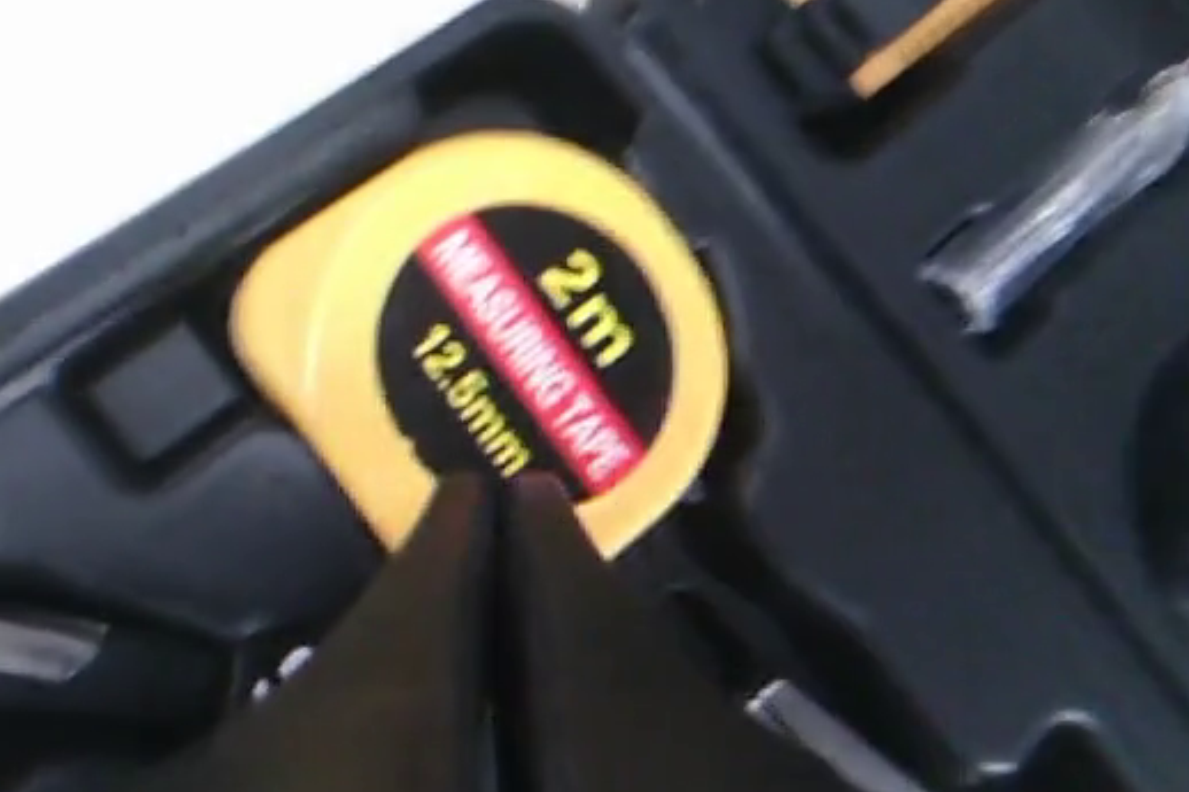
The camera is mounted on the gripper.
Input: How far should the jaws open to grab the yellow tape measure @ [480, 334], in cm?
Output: Roughly 5.5 cm
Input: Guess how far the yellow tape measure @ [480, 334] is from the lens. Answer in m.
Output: Roughly 0.140 m
